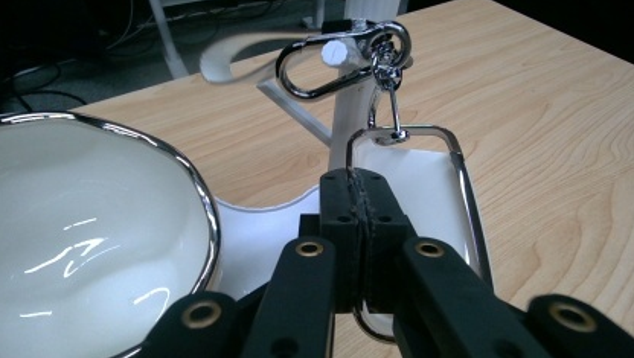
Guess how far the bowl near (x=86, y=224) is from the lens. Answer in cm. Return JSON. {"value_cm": 18.3}
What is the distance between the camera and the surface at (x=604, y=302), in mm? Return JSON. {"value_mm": 213}
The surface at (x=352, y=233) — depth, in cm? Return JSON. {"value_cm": 8.1}
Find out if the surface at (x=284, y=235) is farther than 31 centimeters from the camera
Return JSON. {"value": false}
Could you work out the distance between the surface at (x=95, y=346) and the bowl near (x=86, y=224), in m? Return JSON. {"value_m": 0.065}
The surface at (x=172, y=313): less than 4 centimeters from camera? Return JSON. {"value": false}
